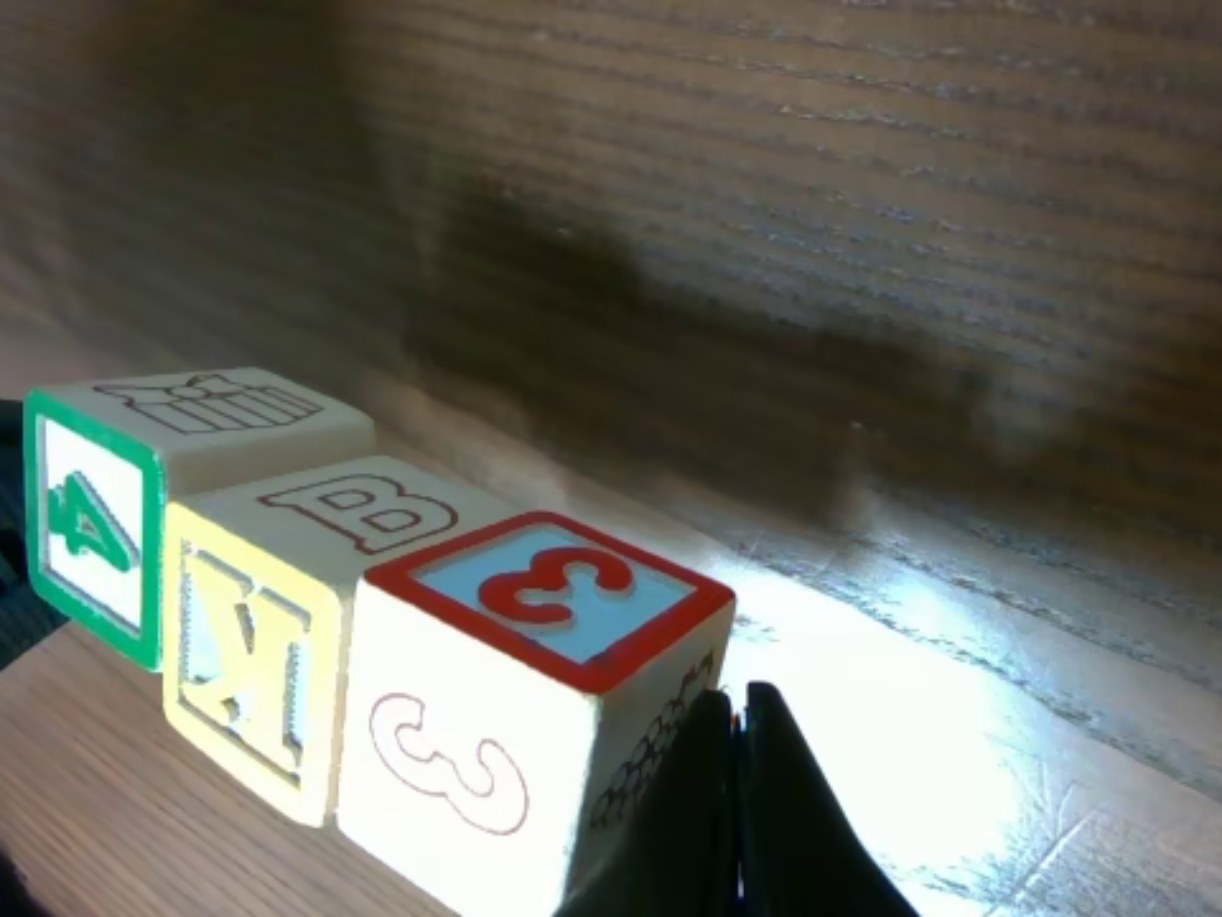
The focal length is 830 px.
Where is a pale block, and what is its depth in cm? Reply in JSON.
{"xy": [535, 658], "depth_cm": 8.1}
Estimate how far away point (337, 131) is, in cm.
16.1
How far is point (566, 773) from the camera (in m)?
0.078
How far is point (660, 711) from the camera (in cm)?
8.7
